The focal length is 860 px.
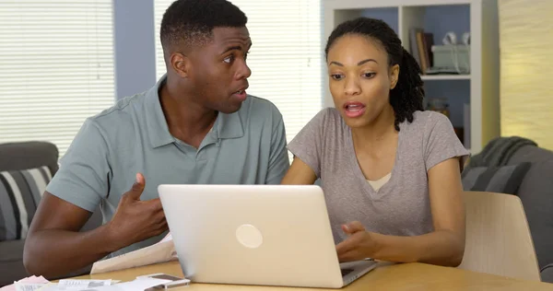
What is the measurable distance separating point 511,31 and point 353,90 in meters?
2.39

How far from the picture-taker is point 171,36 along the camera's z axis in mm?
2334

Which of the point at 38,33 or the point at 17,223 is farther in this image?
the point at 38,33

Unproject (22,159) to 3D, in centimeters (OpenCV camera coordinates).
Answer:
(-136, 8, 460)

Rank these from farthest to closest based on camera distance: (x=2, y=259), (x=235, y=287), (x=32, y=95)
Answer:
(x=32, y=95) > (x=2, y=259) > (x=235, y=287)

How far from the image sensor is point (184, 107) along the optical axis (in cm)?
232

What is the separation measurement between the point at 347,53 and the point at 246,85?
0.98 feet

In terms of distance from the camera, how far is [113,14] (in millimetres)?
5469

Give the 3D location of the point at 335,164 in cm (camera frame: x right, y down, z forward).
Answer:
(15, 5, 224)

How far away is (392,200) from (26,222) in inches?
104

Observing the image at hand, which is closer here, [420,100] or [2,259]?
[420,100]

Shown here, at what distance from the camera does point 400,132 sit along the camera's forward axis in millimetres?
2174

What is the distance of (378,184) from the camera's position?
7.10 ft

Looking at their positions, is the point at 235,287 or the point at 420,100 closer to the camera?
the point at 235,287

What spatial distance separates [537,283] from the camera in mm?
1637

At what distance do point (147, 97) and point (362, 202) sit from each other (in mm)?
653

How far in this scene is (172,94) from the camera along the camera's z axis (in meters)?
2.36

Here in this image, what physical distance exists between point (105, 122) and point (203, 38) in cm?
34

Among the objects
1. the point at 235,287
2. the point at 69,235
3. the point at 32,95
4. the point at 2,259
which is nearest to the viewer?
the point at 235,287

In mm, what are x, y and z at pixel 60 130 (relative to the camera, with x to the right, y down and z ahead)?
(-1376, -97, 5480)

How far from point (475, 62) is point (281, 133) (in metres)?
2.33

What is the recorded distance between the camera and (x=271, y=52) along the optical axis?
19.0ft

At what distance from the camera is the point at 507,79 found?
428cm
